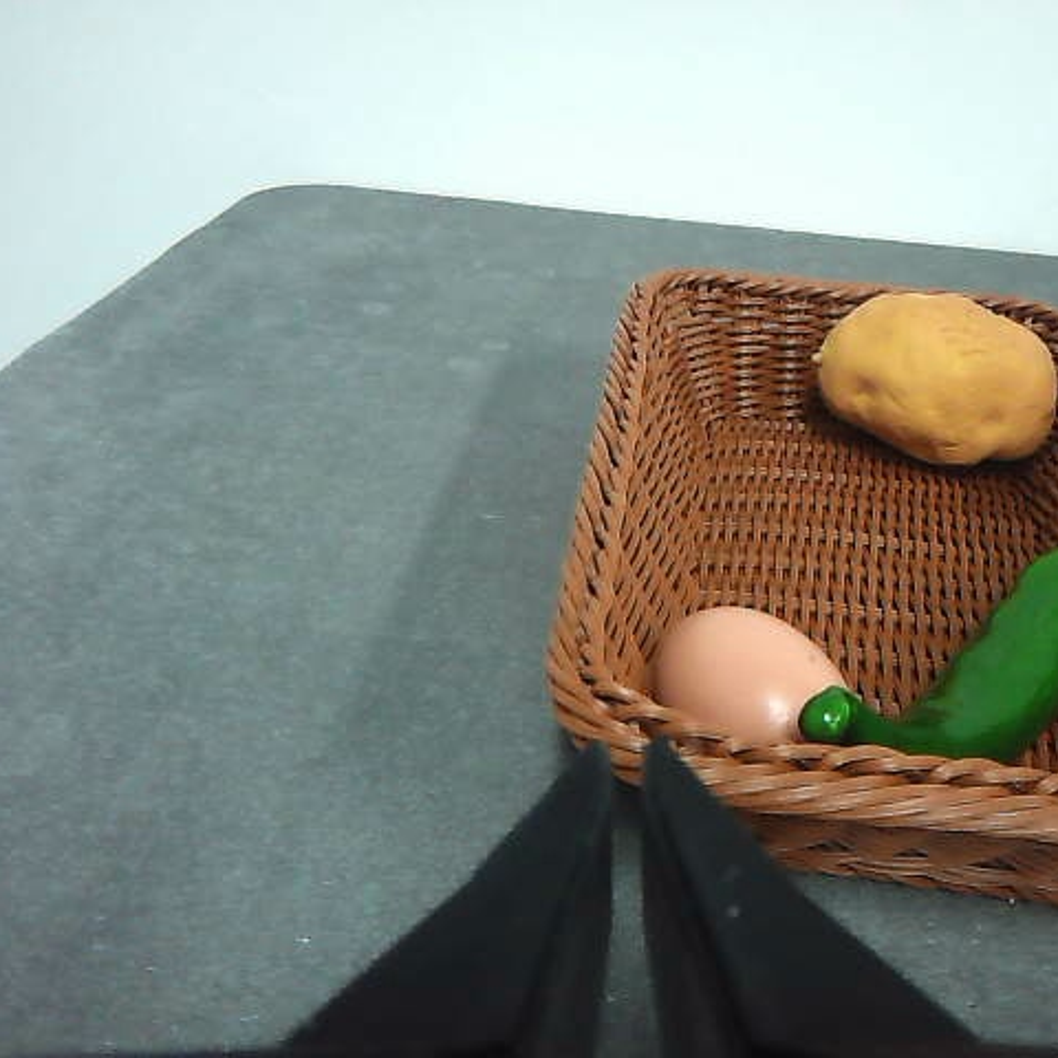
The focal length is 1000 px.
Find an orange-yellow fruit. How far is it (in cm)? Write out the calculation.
Pixel: (940, 375)
Opposite edges: (835, 324), (1047, 433)
Apparent span = sqrt((1047 - 835)^2 + (433 - 324)^2) = 238 px
True span: about 9.1 cm
Distance from the camera = focal length * true span / apparent span = 1000 * 9.1 / 238 = 38.2 cm
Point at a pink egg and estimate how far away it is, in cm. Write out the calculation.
Pixel: (743, 673)
Opposite edges: (661, 640), (806, 700)
Apparent span = sqrt((806 - 661)^2 + (700 - 640)^2) = 157 px
True span: about 4.2 cm
Distance from the camera = focal length * true span / apparent span = 1000 * 4.2 / 157 = 26.8 cm
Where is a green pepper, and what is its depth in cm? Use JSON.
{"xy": [1008, 657], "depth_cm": 27.2}
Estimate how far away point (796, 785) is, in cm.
20.7
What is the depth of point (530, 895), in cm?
8.5
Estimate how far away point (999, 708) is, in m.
0.258
